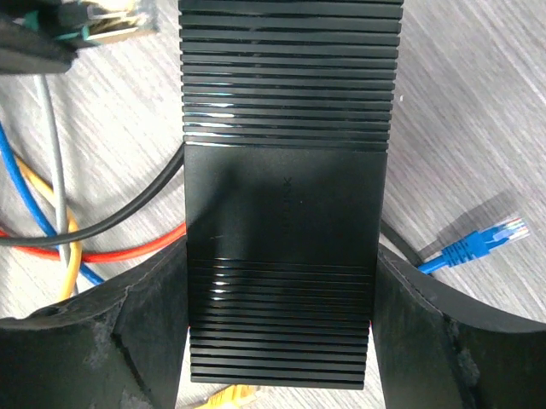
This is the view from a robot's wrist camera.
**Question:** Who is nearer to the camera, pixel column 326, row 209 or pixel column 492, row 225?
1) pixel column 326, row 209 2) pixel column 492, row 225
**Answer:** 1) pixel column 326, row 209

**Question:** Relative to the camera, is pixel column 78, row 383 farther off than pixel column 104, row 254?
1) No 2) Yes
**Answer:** 1) No

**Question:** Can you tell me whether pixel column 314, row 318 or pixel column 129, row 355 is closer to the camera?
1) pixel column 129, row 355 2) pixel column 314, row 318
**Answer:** 1) pixel column 129, row 355

